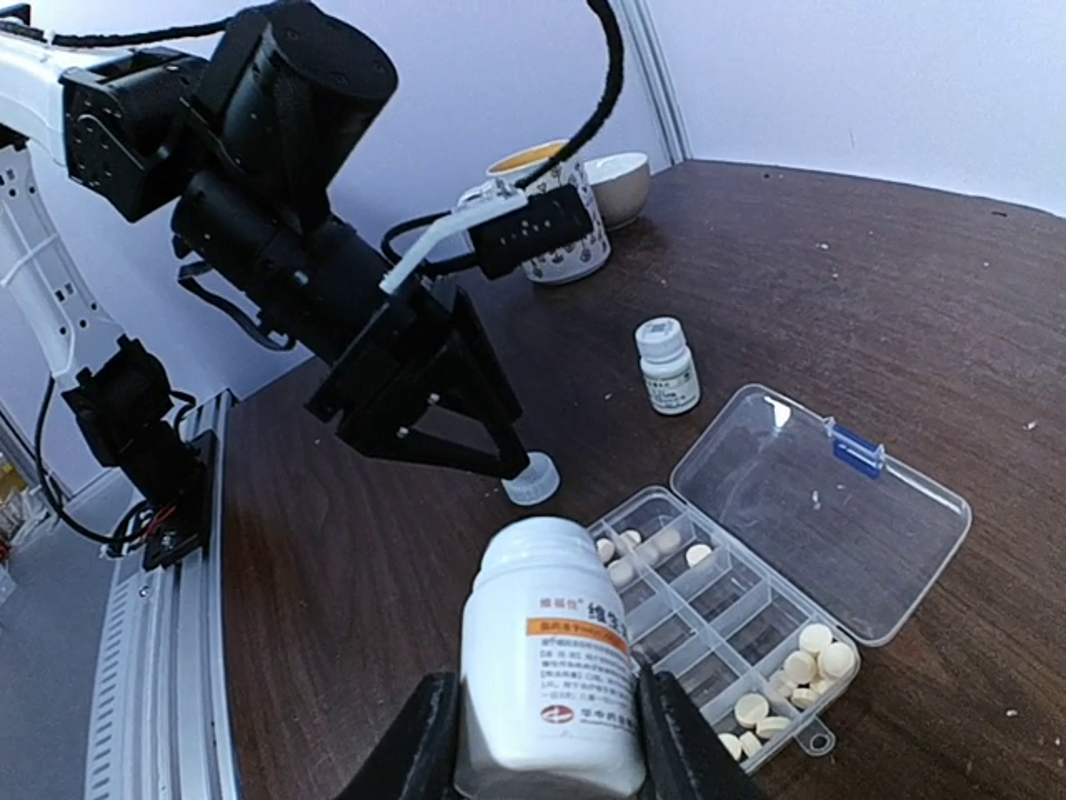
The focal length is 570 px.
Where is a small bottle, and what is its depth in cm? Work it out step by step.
Pixel: (668, 365)
Endpoints: (653, 319), (682, 413)
Span in pixels = sqrt((682 - 653)**2 + (413 - 319)**2) = 98 px
True span ~ 5.6 cm
Distance = focal length * true span / span in pixels = 570 * 5.6 / 98 = 32.6 cm
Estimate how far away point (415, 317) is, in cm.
21.7
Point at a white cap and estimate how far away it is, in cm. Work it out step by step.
Pixel: (535, 484)
Endpoints: (514, 502), (551, 462)
Span in pixels = sqrt((551 - 514)**2 + (502 - 462)**2) = 54 px
True span ~ 3.0 cm
Distance = focal length * true span / span in pixels = 570 * 3.0 / 54 = 31.7 cm
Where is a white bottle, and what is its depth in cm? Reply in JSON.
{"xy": [550, 682], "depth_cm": 8.0}
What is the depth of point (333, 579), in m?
0.304
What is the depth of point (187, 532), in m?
0.382
